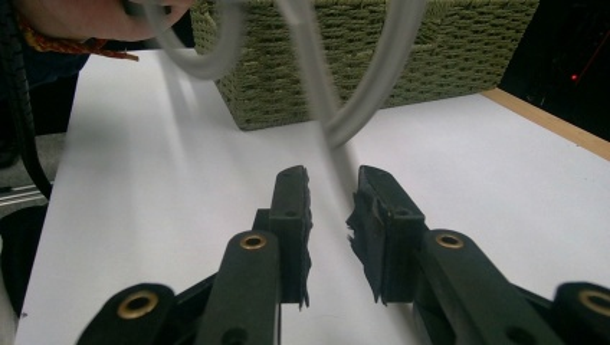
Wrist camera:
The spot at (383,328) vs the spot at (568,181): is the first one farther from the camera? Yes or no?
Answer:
no
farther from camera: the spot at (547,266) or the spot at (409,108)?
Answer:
the spot at (409,108)
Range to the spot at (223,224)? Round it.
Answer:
approx. 22 cm
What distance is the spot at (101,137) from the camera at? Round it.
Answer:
approx. 29 cm
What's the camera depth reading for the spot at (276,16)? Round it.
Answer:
approx. 27 cm
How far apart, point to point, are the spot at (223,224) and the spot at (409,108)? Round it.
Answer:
approx. 28 cm
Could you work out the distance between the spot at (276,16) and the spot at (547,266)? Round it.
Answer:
approx. 28 cm
